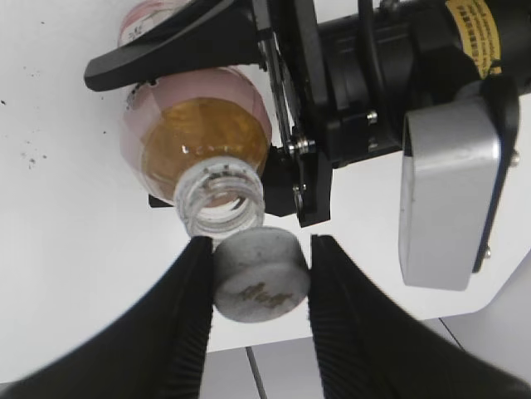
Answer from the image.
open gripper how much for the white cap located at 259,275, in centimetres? About 2.5 cm.
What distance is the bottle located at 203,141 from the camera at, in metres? About 0.136 m.
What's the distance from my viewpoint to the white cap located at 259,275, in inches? About 4.1 in.
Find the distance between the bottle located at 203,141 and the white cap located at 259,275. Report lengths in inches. About 2.1 in.
